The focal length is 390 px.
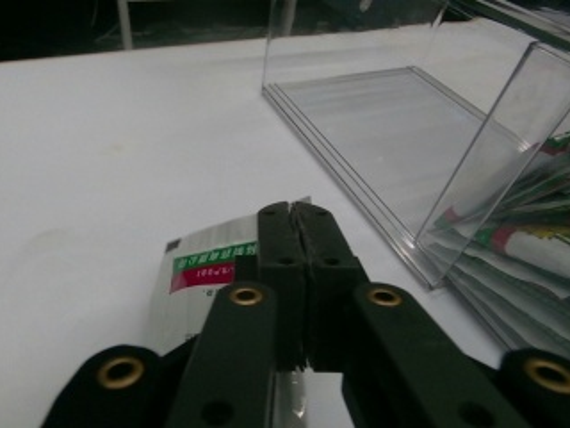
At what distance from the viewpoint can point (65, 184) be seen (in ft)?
0.633

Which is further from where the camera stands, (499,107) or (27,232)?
(27,232)

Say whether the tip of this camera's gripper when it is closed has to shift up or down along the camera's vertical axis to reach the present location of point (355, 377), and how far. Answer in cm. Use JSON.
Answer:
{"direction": "down", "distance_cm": 2.3}

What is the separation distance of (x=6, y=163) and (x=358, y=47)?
0.254m

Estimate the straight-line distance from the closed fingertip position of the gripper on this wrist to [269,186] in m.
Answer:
0.105

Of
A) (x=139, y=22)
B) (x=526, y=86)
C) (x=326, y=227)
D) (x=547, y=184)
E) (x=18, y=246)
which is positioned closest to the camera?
(x=326, y=227)

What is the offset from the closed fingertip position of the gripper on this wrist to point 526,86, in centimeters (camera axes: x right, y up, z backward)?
(7.2, 4.6, -0.7)

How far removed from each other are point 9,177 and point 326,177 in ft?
0.566

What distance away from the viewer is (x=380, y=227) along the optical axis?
0.203 metres

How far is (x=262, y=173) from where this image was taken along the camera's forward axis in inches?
8.75

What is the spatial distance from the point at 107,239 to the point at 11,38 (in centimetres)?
165.1

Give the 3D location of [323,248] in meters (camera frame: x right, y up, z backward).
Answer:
(0.009, -0.008, -0.089)

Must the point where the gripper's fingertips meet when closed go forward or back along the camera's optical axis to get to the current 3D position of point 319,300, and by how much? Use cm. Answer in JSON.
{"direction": "back", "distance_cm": 3.2}

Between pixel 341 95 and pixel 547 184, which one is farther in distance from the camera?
pixel 341 95

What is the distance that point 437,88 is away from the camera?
328 mm

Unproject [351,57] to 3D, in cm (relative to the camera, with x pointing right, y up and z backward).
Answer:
(5.2, 12.3, -30.9)

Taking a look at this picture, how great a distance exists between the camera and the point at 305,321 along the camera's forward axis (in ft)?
0.278

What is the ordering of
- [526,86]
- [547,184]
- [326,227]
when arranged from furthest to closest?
[547,184] > [526,86] > [326,227]

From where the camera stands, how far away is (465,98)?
0.319 m

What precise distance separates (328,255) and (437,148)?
20.6 cm

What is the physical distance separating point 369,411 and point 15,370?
128mm

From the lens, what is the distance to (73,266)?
0.528ft

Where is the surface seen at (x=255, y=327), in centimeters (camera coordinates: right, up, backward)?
(-0.5, -1.9, -6.3)

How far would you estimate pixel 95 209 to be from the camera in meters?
0.185

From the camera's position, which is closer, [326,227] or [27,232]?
[326,227]

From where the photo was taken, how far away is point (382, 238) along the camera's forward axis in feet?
0.662

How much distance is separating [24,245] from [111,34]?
174.8cm
